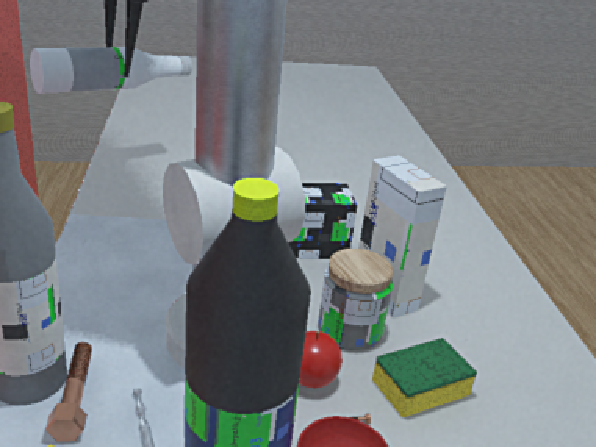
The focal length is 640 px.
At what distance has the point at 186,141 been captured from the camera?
48.51 inches

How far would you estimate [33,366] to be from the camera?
61.2 cm

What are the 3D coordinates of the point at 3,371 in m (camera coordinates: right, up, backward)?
(-0.285, -0.143, -0.608)

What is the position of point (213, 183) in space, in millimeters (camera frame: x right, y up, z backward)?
(-80, 38, -596)

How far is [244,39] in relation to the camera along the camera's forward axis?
0.533 metres

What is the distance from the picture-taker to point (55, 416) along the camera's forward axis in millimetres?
585

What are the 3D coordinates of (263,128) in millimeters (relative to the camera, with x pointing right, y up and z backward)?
(-32, 88, -585)

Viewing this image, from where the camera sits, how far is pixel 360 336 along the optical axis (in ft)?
2.428

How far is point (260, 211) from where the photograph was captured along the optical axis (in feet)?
1.322

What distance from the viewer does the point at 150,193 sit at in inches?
40.86

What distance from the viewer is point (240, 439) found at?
46.4 cm

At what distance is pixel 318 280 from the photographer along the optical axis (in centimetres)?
87.2
